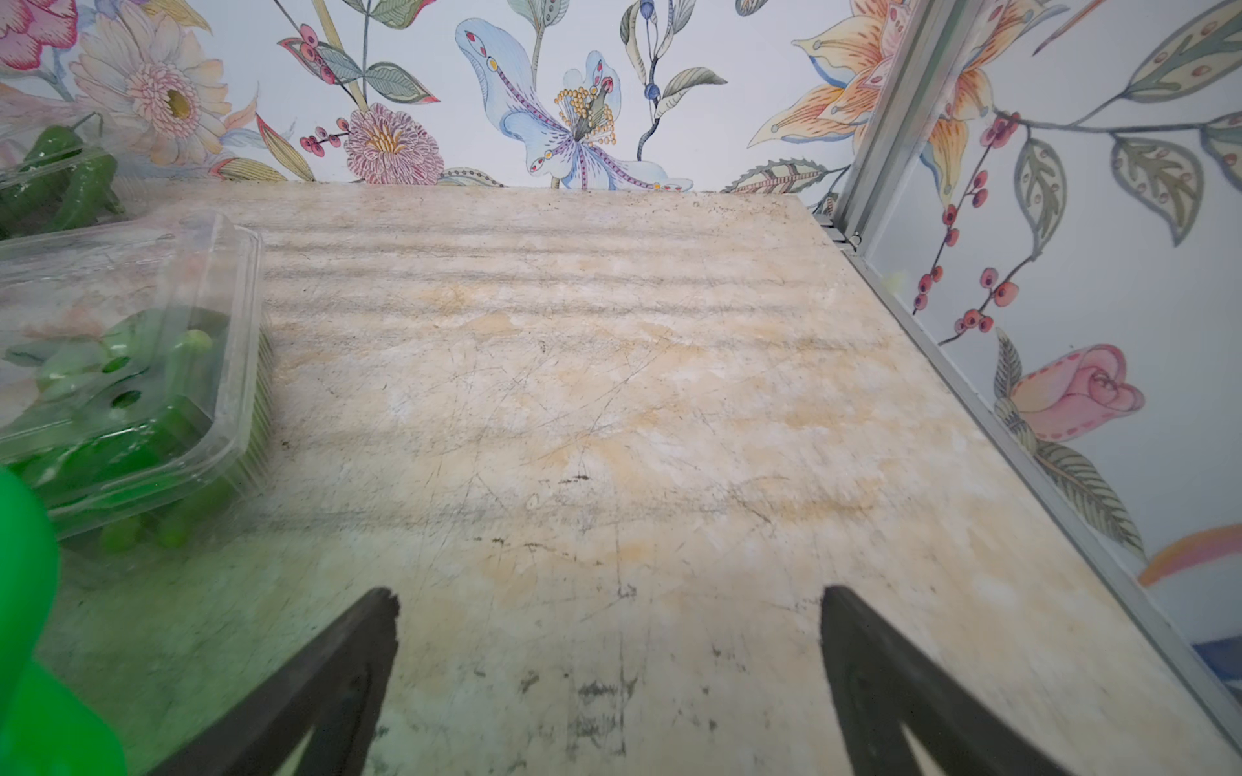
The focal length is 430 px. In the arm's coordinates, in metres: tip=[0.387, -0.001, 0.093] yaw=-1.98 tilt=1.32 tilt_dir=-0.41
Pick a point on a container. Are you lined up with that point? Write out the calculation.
Container: at (136, 367)
Going straight down, the gripper lands at: (598, 723)
Gap right in the image ≈ -0.183 m
Gap up in the image ≈ 0.086 m
Image right, in the arm's axes = (cos(yaw), sin(yaw)) = (cos(-1.98), sin(-1.98)) = (-0.398, -0.917)
Image up, in the arm's axes = (-sin(yaw), cos(yaw)) = (0.917, -0.398)
Move = gap right × image right + gap up × image up = -0.183 × (-0.398, -0.917) + 0.086 × (0.917, -0.398) = (0.152, 0.134) m
Goal = tip + move = (0.387, -0.001) + (0.152, 0.134) = (0.539, 0.133) m
Distance to move = √(0.152² + 0.134²) = 0.203 m
Lined up (within 0.02 m)? 0.203 ≥ 0.02, so no
